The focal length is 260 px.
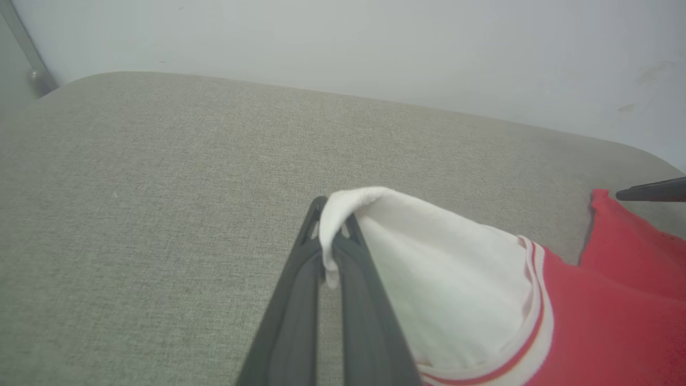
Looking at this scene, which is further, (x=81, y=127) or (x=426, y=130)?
(x=426, y=130)

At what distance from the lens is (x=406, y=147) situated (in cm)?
32.3

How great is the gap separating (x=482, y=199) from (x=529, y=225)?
0.164 ft

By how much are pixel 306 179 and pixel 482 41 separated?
20.50 inches

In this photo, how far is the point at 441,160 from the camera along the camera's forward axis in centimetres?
31.2

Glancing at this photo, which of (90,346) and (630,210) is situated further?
(630,210)

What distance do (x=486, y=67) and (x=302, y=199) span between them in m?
0.56

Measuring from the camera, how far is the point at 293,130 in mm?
316

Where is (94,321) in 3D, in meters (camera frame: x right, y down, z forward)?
(-0.145, 0.082, 0.146)

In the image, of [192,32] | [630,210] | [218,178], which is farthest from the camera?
[192,32]

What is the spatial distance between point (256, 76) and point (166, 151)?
39.0 centimetres

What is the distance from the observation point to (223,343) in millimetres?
150

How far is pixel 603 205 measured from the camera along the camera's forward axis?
28.9 cm

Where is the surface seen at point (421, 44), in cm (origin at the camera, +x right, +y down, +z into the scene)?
(16.5, -28.7, 54.3)

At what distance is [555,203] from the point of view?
0.948 ft

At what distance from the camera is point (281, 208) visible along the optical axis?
0.738ft

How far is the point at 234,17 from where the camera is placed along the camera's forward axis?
20.01 inches

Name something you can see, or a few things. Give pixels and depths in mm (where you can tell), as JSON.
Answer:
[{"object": "pale wall", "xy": [374, 42], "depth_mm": 539}, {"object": "white sleeve", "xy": [429, 290]}, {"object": "dark bar", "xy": [23, 49]}]
